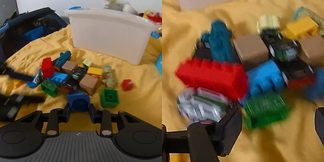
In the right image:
Which is closer to the camera if you compare the spot at (165, 89) and the spot at (298, 157)? Answer in a sentence. -> In this photo, of the spot at (165, 89) and the spot at (298, 157), the one closer to the camera is the spot at (298, 157).
Which is closer to the camera if you compare the red brick at (213, 78) and the spot at (303, 45)? Answer in a sentence. -> In this photo, of the red brick at (213, 78) and the spot at (303, 45), the one closer to the camera is the red brick at (213, 78).
Which is closer to the camera if you compare the spot at (163, 49) and the green brick at (265, 109)? Answer in a sentence. -> In this photo, of the spot at (163, 49) and the green brick at (265, 109), the one closer to the camera is the green brick at (265, 109).
Which is closer to the camera if you compare the white toy car at (202, 106) and the spot at (218, 33)? Answer in a sentence. -> In this photo, of the white toy car at (202, 106) and the spot at (218, 33), the one closer to the camera is the white toy car at (202, 106).
Which is closer to the camera if you compare the spot at (258, 86) and the spot at (234, 4)? Answer in a sentence. -> In this photo, of the spot at (258, 86) and the spot at (234, 4), the one closer to the camera is the spot at (258, 86).
Tell me how far it is between the white toy car at (202, 106) and the green brick at (265, 109). Answer in a sentence. -> The straight-line distance between the white toy car at (202, 106) and the green brick at (265, 109) is 2.2 inches.
How long would a straight line from the spot at (298, 157) to the spot at (258, 86) be? Answer in a sentence. -> Measured in 3D, the distance from the spot at (298, 157) to the spot at (258, 86) is 2.9 inches.
